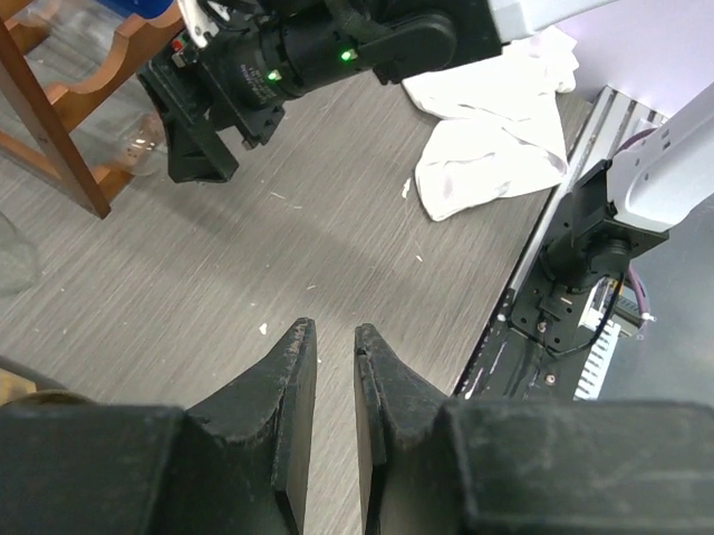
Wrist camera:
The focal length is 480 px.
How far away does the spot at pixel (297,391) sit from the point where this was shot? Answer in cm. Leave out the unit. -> 9.1
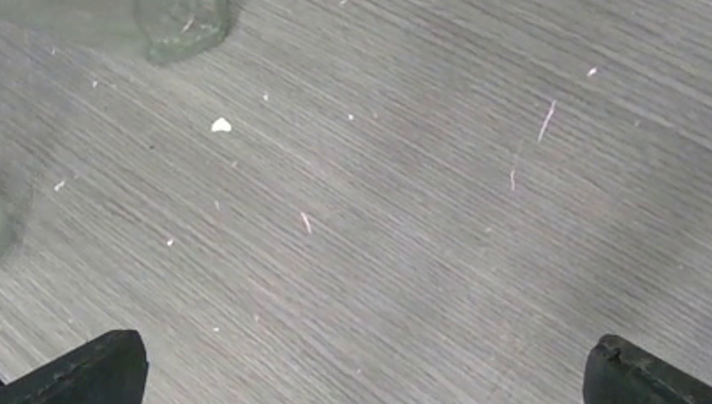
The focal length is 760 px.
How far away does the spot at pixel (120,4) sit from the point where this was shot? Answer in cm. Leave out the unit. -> 35.7
